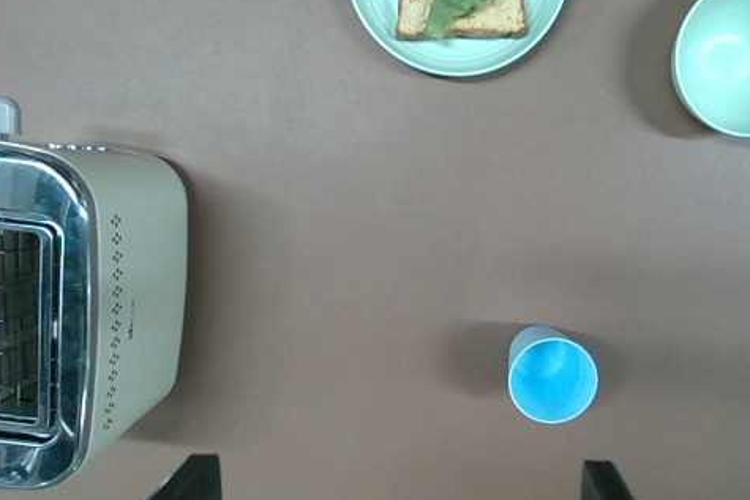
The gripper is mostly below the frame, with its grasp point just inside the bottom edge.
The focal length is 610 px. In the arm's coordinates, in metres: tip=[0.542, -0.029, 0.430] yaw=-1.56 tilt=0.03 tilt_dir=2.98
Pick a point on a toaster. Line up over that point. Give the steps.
Toaster: pixel (68, 231)
Where the gripper would land: (432, 274)
Error right in the picture ≈ -0.242 m
Error up in the picture ≈ 0.061 m
Picture right, in the arm's axes = (cos(yaw), sin(yaw)) = (cos(-1.56), sin(-1.56)) = (0.011, -1.000)
Picture up, in the arm's axes = (-sin(yaw), cos(yaw)) = (1.000, 0.011)
Move = error right * picture right + error up * picture up = -0.242 * (0.011, -1.000) + 0.061 * (1.000, 0.011) = (0.058, 0.243) m
Target = tip + move = (0.542, -0.029) + (0.058, 0.243) = (0.600, 0.214) m
Distance to move = sqrt(0.058^2 + 0.243^2) = 0.250 m
Already lined up (within 0.02 m)? 0.250 >= 0.02, so no
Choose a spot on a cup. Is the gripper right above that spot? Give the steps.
Cup: pixel (553, 374)
Where the gripper would land: (432, 274)
Error right in the picture ≈ 0.114 m
Error up in the picture ≈ -0.097 m
Picture right, in the arm's axes = (cos(yaw), sin(yaw)) = (cos(-1.56), sin(-1.56)) = (0.011, -1.000)
Picture up, in the arm's axes = (-sin(yaw), cos(yaw)) = (1.000, 0.011)
Move = error right * picture right + error up * picture up = 0.114 * (0.011, -1.000) + (-0.097) * (1.000, 0.011) = (-0.096, -0.115) m
Target = tip + move = (0.542, -0.029) + (-0.096, -0.115) = (0.446, -0.144) m
Distance to move = sqrt((-0.096)^2 + (-0.115)^2) = 0.150 m
Lined up (within 0.02 m)? 0.150 >= 0.02, so no
